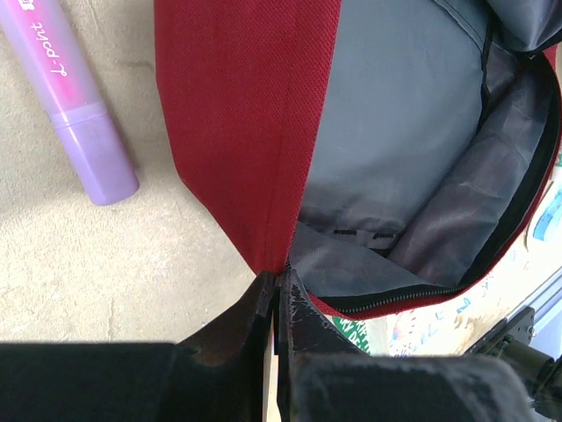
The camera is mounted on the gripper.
Which sits closer to the camera, the student bag at column 230, row 132 or the spot at column 29, row 264, in this frame?

The student bag.

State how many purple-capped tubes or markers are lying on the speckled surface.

Just one.

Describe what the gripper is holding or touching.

The gripper's tips appear to be pinching the edge of the red fabric of the open bag.

Checking: how far is the purple marker at column 68, row 96 from my camera right now? [centimetres]

16.8 centimetres.

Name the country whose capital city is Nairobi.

Nairobi is the capital of Kenya.

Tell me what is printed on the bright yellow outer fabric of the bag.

The bag's outer fabric is red, not yellow, and no print is visible on it.

What depth would a depth sensor at the camera report for point column 176, row 243? [centimetres]

22.6 centimetres.

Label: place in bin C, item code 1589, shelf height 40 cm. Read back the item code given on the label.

The item code on the label is 1589.

